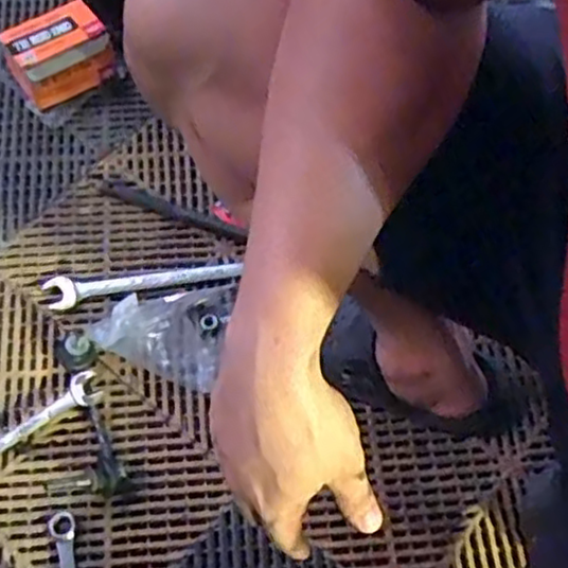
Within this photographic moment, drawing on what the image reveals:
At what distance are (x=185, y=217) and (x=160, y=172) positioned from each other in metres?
0.072

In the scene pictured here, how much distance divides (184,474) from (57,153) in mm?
438

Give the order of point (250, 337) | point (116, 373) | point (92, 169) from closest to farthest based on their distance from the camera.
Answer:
point (250, 337) → point (116, 373) → point (92, 169)

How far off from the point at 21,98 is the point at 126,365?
40.0 cm

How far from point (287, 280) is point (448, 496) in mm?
461

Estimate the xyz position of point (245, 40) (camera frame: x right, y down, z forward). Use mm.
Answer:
(-24, -146, 452)

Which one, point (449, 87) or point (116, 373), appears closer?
point (449, 87)

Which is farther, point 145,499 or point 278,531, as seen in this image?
point 145,499

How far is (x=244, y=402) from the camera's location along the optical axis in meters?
0.421

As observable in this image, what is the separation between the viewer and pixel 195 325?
81.7 cm

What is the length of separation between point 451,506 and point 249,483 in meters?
0.394

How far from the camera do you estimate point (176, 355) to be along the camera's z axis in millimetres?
804

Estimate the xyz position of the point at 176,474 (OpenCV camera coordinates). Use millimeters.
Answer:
(-112, 198, 761)

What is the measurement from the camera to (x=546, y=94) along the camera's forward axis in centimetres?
53.1

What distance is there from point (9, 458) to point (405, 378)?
1.351 ft

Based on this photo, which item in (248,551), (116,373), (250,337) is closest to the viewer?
(250,337)

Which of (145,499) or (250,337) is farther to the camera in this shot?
(145,499)

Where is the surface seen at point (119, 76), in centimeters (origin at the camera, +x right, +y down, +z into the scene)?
(-21.5, -26.8, 96.6)

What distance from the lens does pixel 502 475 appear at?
0.783m

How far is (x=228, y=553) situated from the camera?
2.393 ft

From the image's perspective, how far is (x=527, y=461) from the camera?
792 millimetres

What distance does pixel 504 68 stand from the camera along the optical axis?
52.0 cm

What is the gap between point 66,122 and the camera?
3.097 ft
